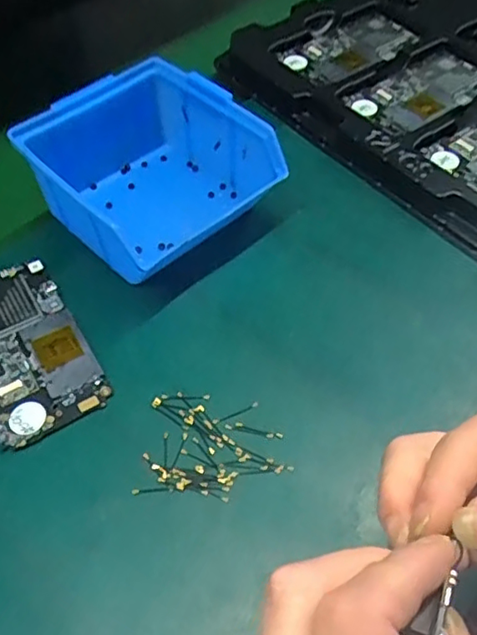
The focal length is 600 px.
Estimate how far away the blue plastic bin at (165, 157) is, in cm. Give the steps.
Opposite edges: (54, 217), (232, 96)
Physical span ≈ 14.5 cm
Span in pixels = √((232 − 54)² + (217 − 96)²) = 215 px
Depth = focal length × physical span / span in pixels = 600 × 14.5 / 215 = 40.5 cm
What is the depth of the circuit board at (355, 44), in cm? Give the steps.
Opposite edges: (277, 55), (417, 36)
Physical span ≈ 12.2 cm
Span in pixels = √((417 − 277)² + (55 − 36)²) = 141 px
Depth = focal length × physical span / span in pixels = 600 × 12.2 / 141 = 51.9 cm
